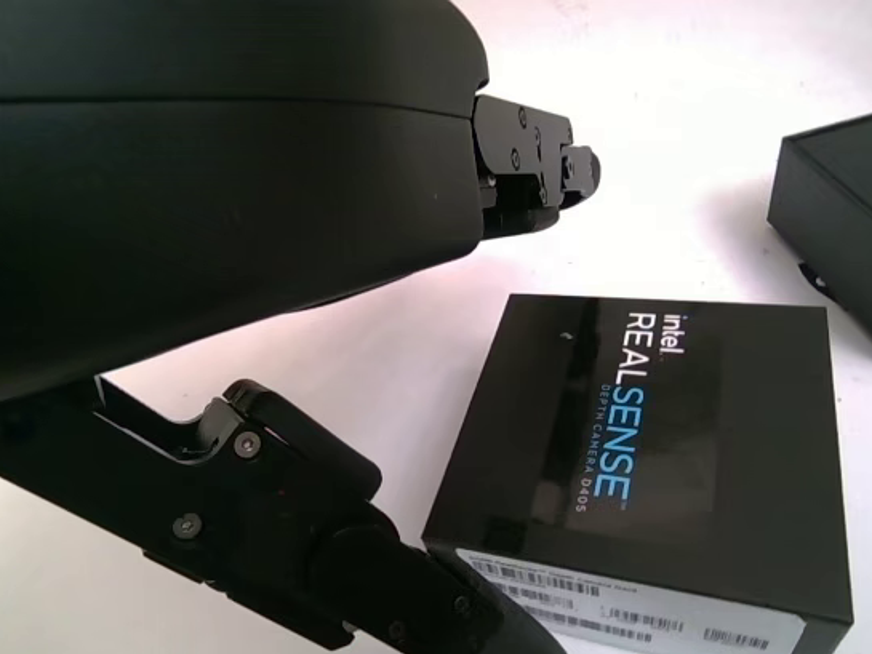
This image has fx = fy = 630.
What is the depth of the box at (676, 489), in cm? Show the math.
Actual size ≈ 9.0 cm
Edges: (444, 479), (841, 497)
Size in the image = √((841 − 444)² + (497 − 479)²) = 397 px
Distance from the camera = focal length × actual size ÷ size in the image = 630 × 9.0 ÷ 397 = 14.3 cm
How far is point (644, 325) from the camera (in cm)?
18.2
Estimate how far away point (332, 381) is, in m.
0.249
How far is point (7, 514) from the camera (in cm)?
23.9
